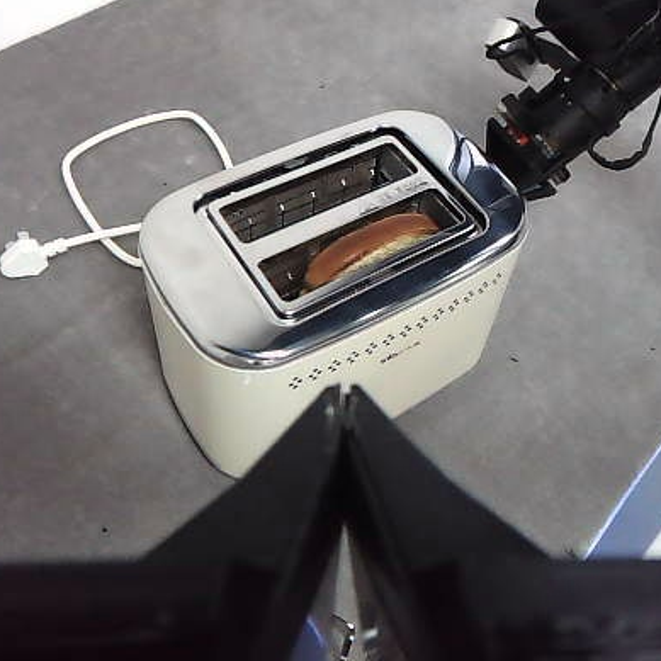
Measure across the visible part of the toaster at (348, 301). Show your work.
Real size ~ 21.0 cm
Edges: (289, 146), (391, 415)
Apparent size = sqrt((391 - 289)**2 + (415 - 146)**2) = 288 px
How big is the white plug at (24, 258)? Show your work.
Real size ~ 3.8 cm
Edges: (24, 231), (24, 276)
Apparent size = 276 - 231 = 45 px
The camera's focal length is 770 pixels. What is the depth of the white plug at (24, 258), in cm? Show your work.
Distance from the camera = focal length * real size / apparent size = 770 * 3.8 / 45 = 65.0 cm
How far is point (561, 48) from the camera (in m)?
0.624
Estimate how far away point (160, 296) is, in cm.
45.7
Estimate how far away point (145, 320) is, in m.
0.651
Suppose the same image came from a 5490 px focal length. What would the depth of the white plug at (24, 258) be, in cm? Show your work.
Distance from the camera = focal length * real size / apparent size = 5490 * 3.8 / 45 = 463.6 cm
